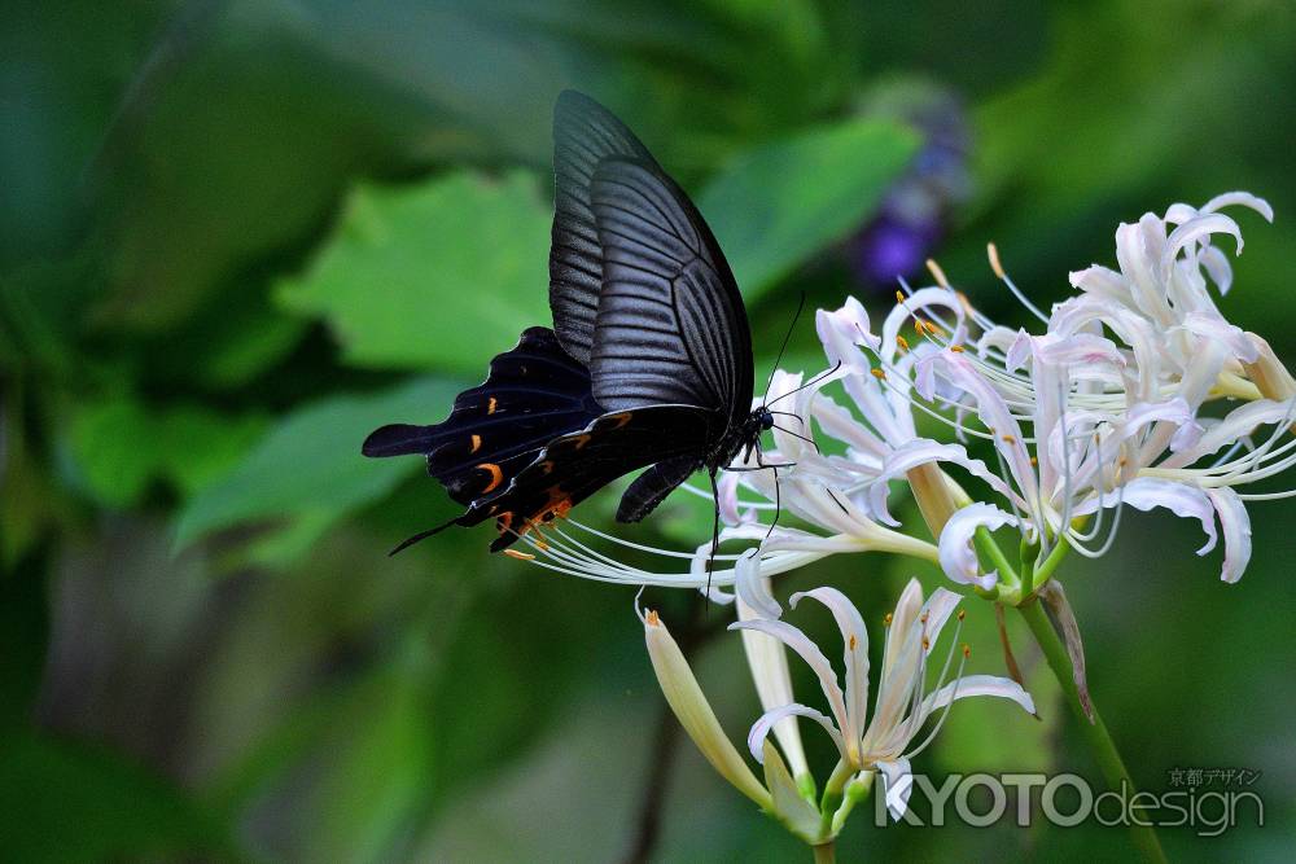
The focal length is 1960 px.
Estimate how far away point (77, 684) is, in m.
0.606
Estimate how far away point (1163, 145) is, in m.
0.534
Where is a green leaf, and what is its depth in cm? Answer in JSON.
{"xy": [314, 465], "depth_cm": 46.1}
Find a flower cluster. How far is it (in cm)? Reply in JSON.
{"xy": [1029, 416], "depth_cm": 33.3}
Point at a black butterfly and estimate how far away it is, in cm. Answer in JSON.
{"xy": [604, 351], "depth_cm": 33.0}
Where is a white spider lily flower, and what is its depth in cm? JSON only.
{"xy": [894, 685], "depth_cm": 30.6}
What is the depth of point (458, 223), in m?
0.540
